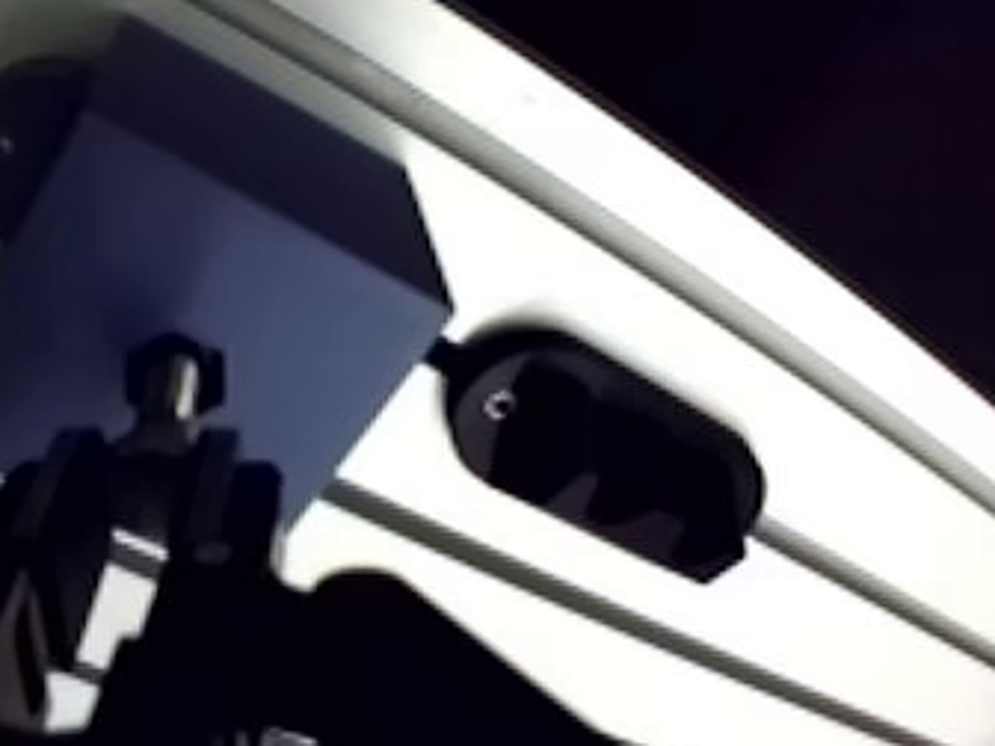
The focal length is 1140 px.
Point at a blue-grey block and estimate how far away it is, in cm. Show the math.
Position in the image: (223, 229)
Edge pixels: (21, 224), (374, 412)
Span in pixels = sqrt((374 - 21)^2 + (412 - 224)^2) = 400 px
True span ≈ 7.3 cm
Depth = focal length * true span / span in pixels = 1140 * 7.3 / 400 = 20.8 cm
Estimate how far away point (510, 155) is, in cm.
27.0
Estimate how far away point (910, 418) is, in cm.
31.5
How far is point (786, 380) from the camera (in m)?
0.302
